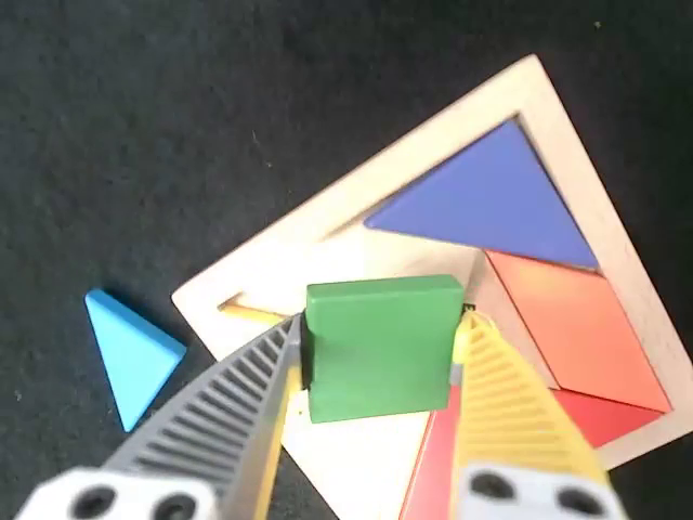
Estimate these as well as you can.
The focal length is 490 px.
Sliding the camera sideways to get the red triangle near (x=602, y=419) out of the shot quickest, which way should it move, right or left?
left
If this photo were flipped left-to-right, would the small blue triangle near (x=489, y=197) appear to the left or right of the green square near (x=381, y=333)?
left
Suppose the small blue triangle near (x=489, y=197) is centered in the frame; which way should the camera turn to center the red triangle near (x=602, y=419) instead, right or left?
right
